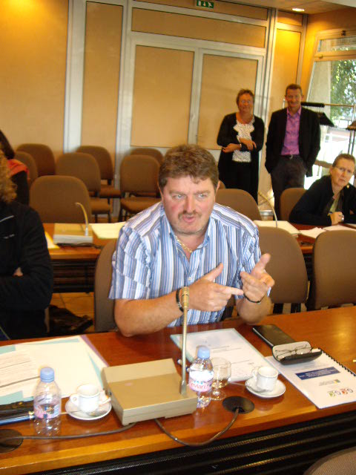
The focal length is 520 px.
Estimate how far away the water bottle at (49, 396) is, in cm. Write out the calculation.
Edge pixels: (46, 366), (46, 435)
Real size ≈ 15.7 cm
Size in pixels = 435 − 366 = 69 px
Distance from the camera = focal length × real size / size in pixels = 520 × 15.7 / 69 = 118.3 cm
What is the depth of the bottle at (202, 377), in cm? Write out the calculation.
Edge pixels: (201, 345), (201, 408)
Real size ≈ 15.4 cm
Size in pixels = 408 − 345 = 63 px
Distance from the camera = focal length × real size / size in pixels = 520 × 15.4 / 63 = 127.1 cm
